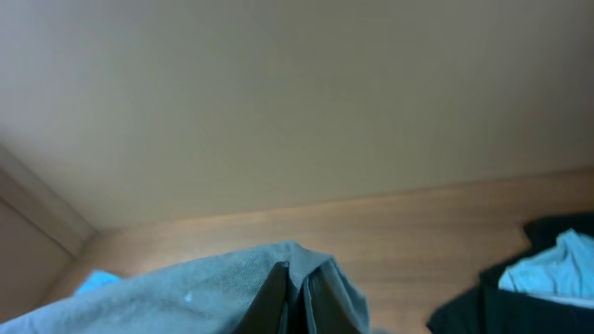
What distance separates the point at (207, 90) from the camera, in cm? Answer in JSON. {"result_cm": 61.2}
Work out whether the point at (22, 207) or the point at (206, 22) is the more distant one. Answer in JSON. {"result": "point at (22, 207)"}
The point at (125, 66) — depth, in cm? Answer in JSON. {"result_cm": 60.0}
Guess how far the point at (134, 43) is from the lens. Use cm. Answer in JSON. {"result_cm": 56.3}
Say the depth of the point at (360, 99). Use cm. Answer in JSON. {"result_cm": 58.1}
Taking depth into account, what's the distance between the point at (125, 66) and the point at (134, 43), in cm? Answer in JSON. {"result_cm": 6.0}
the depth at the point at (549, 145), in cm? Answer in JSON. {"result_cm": 59.2}
